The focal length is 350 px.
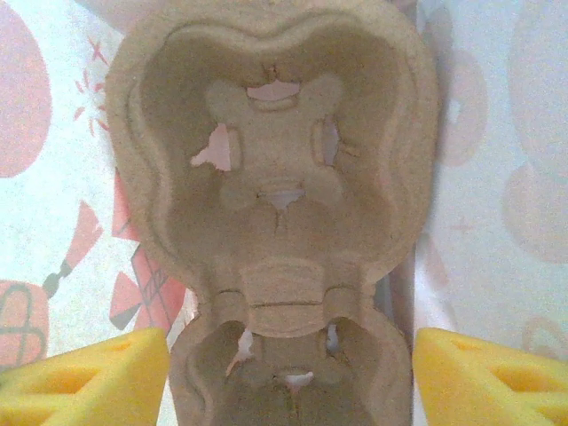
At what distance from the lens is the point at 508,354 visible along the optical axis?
73mm

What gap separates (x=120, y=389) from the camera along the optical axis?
68 mm

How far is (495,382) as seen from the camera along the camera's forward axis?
63mm

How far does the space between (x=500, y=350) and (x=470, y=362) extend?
11 mm

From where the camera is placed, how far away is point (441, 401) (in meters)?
0.078

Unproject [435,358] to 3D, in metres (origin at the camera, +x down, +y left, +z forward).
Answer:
(0.033, -0.035, 0.081)

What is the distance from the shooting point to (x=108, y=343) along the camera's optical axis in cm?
8.0

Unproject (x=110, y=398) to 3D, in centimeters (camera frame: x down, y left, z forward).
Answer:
(3.4, 3.3, 6.5)

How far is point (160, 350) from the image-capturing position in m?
0.088

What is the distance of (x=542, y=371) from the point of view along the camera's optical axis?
0.067m

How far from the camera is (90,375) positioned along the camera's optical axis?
7.0cm

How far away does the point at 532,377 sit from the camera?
0.226ft

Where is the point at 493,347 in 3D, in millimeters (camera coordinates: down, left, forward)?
(29, -46, 76)
